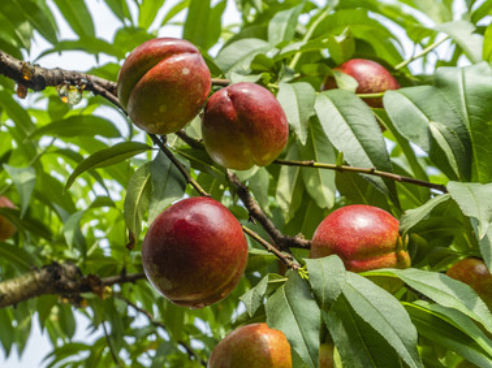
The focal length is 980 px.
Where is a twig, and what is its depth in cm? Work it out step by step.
Location: (366, 172)
Opposite edges: (276, 160), (447, 187)
Size in pixels = sqrt((447 - 276)^2 + (187 - 160)^2) = 173 px
Actual size ≈ 10.6 cm
Depth = focal length * actual size / size in pixels = 980 * 10.6 / 173 = 60.0 cm
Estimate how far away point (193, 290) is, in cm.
56.4
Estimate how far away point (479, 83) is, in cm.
61.8
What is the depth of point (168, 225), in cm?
56.2
